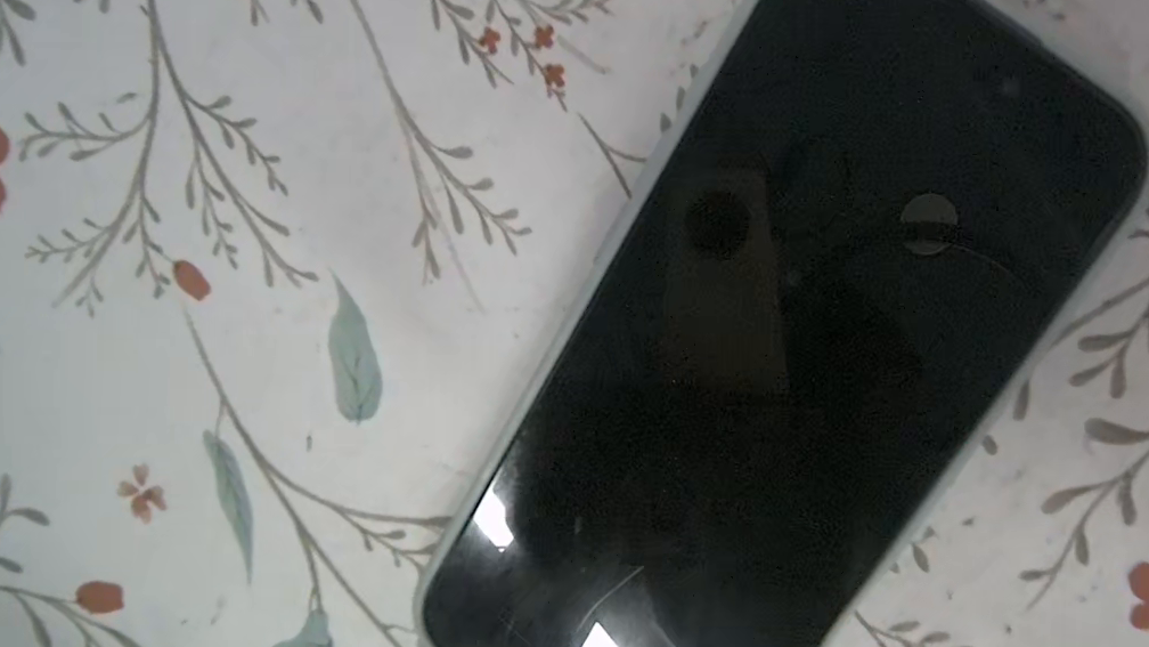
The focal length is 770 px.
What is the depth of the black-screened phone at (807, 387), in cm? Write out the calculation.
Physical size ≈ 6.9 cm
Edge pixels: (609, 259), (942, 475)
Size in the image = √((942 - 609)² + (475 - 259)²) = 397 px
Distance from the camera = focal length · physical size / size in the image = 770 · 6.9 / 397 = 13.4 cm
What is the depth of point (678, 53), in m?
0.136
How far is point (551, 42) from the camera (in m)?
0.137
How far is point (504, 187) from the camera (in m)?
0.143
